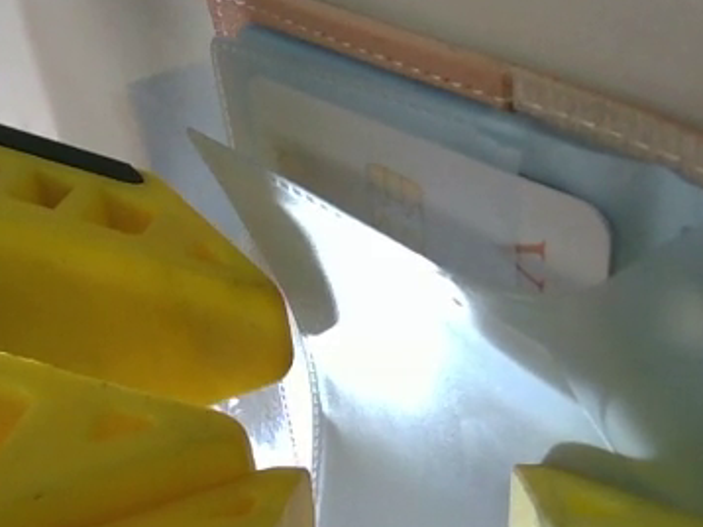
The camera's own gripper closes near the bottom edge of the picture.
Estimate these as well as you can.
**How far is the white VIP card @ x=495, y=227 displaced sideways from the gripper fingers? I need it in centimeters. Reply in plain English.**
Should be 0.9 centimetres right.

